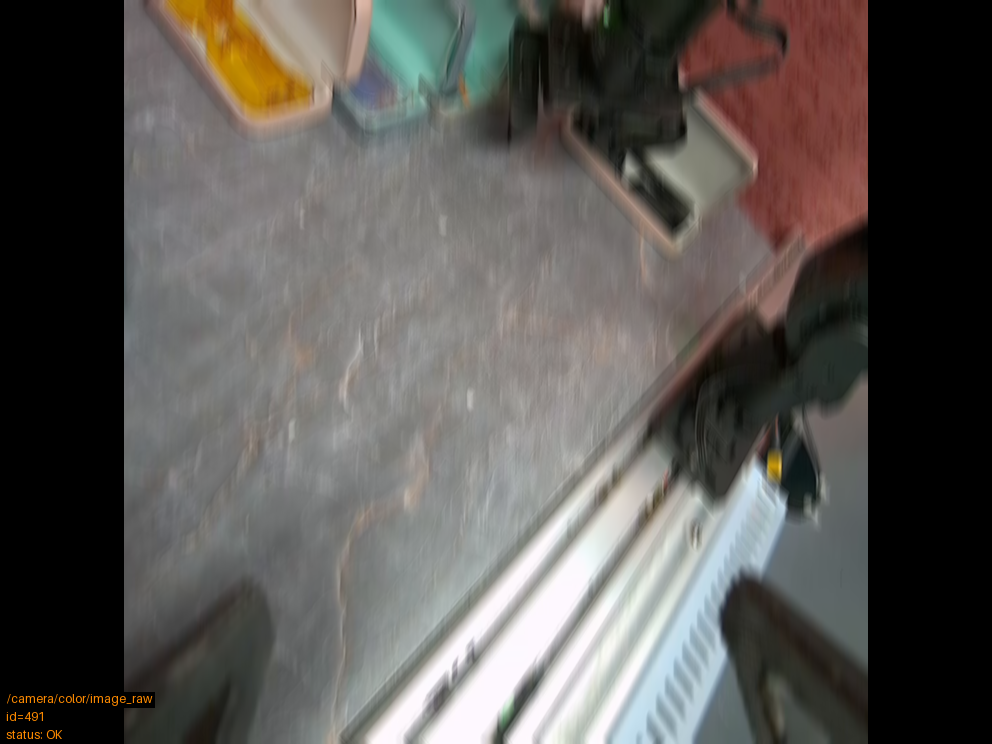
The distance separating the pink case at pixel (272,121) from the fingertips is 0.311 m.
